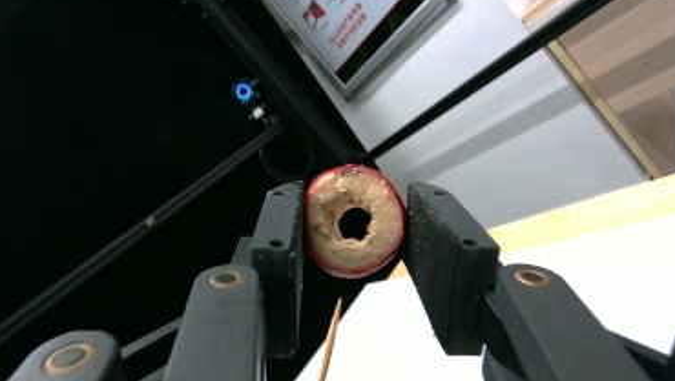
[request] Quick one: depth of the spot at <353, 104> in feet? Reply in plain English.
[reply] It's about 6.1 feet away.
[request] Which is nearest the camera out of the spot at <354, 352> and the spot at <95, 20>? Reply in plain English.
[reply] The spot at <354, 352> is closer to the camera.
[request] how about the spot at <119, 6>, is it farther than 2 feet from the camera
Reply YES or NO.
[reply] YES
[request] Guess how far the spot at <652, 323> is from the lens. Measure in feet. Reply in plain English.
[reply] I'd say 0.8 feet.
[request] Which one is deeper in the image, the spot at <416, 17> or the spot at <55, 164>? Reply in plain English.
[reply] That's the spot at <416, 17>.
[request] Estimate the true distance between the spot at <95, 20> and the spot at <55, 164>. Measure in feet. Reply in plain English.
[reply] Looks like 1.8 feet.
[request] Could you work out the distance between the spot at <354, 352> and the spot at <119, 6> in feet? Reply in plain English.
[reply] Straight line: 4.8 feet.
